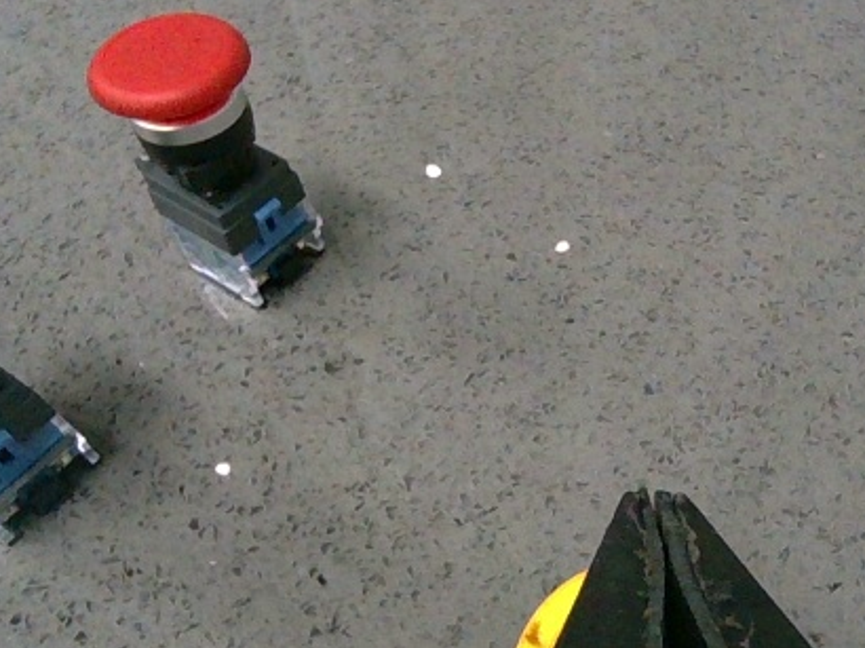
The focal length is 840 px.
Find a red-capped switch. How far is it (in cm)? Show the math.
Location: (233, 203)
Edges: (143, 22), (286, 273)
Size in pixels = sqrt((286 - 143)^2 + (273 - 22)^2) = 289 px
Actual size: about 7.5 cm
Depth = focal length * actual size / size in pixels = 840 * 7.5 / 289 = 21.8 cm
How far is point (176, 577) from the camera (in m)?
0.20
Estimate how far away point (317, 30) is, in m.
0.32
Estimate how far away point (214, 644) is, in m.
0.19
